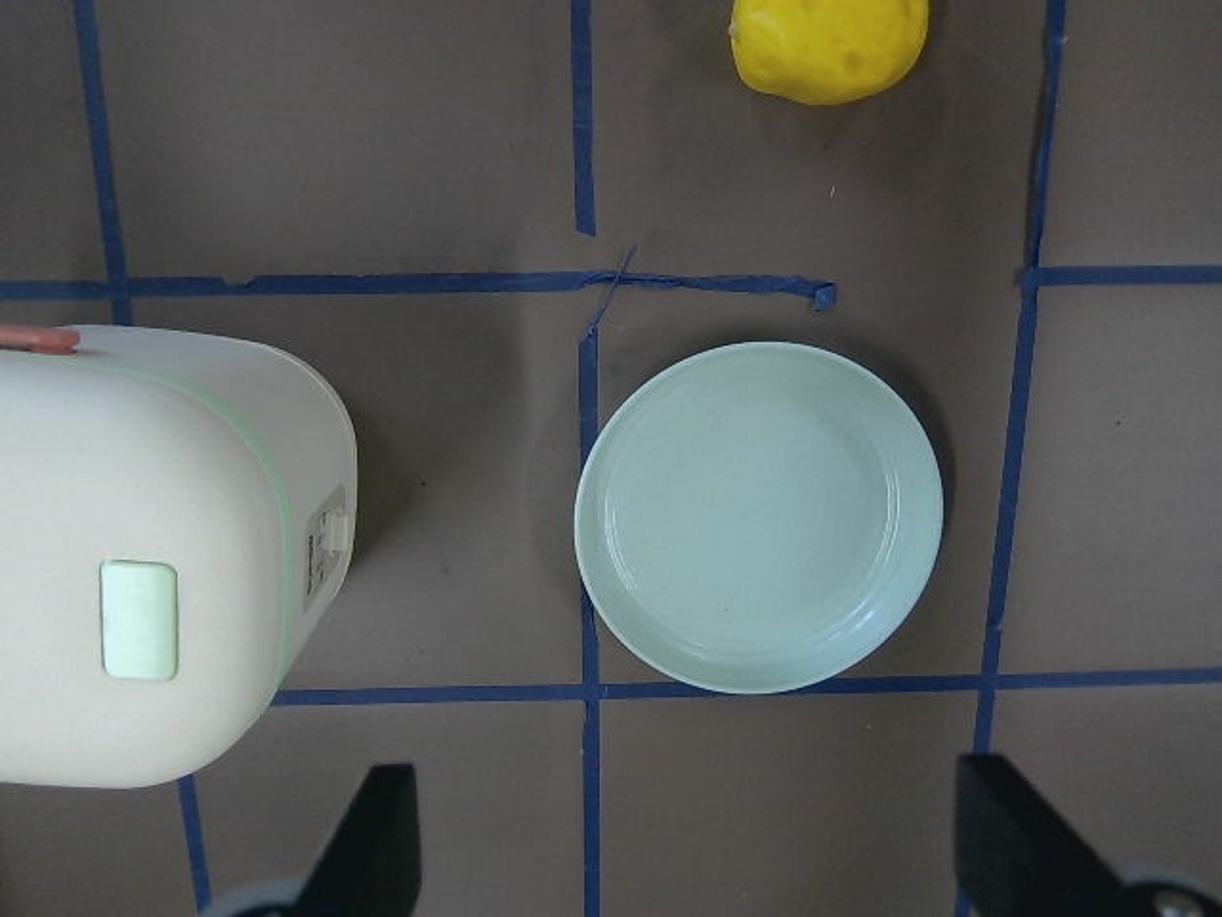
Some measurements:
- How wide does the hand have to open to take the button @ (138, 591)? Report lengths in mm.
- 26 millimeters
